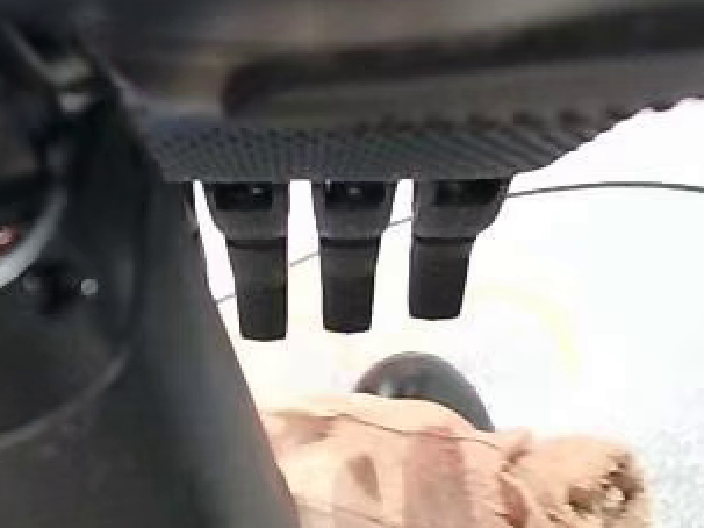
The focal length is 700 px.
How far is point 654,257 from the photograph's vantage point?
770 millimetres

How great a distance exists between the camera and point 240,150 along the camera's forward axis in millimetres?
73

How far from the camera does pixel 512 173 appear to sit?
83mm

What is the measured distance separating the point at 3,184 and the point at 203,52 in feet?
0.064

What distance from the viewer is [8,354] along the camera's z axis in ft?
0.177

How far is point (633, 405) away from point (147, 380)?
2.196ft

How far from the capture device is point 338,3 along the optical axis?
5.5cm

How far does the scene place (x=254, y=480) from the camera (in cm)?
7.7

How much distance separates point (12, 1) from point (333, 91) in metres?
0.025

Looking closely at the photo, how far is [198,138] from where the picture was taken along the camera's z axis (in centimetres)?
6.9

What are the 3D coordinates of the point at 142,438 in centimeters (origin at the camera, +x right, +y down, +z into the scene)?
(-2.0, 1.6, 6.3)

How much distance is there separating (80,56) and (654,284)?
2.492 feet

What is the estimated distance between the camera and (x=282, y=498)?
0.285 ft

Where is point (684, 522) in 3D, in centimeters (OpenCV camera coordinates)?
(26.6, 20.8, 56.6)

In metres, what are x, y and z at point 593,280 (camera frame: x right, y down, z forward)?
(0.258, 0.021, 0.791)

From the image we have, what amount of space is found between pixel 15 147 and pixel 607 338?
2.395 feet

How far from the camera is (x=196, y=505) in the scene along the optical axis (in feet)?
0.224
